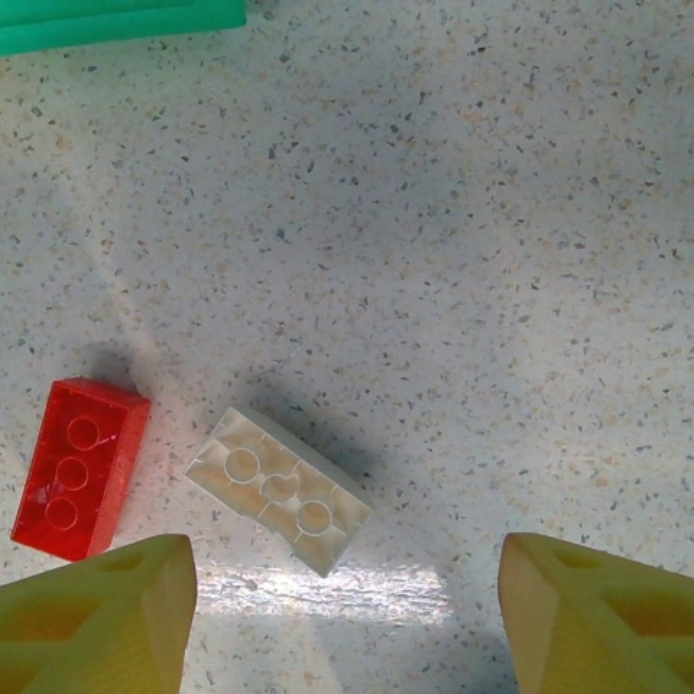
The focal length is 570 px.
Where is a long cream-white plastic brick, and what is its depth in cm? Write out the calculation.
Position in the image: (253, 463)
Edge pixels: (211, 434), (350, 537)
Size in pixels = sqrt((350 - 211)^2 + (537 - 434)^2) = 173 px
True size ≈ 6.2 cm
Depth = focal length * true size / size in pixels = 570 * 6.2 / 173 = 20.4 cm
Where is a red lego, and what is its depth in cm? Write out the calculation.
Position in the image: (93, 427)
Edge pixels: (33, 457), (127, 483)
Size in pixels = sqrt((127 - 33)^2 + (483 - 457)^2) = 98 px
True size ≈ 3.5 cm
Depth = focal length * true size / size in pixels = 570 * 3.5 / 98 = 20.4 cm
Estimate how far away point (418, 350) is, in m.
0.22
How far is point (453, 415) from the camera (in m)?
0.22
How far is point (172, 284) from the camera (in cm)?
22.5
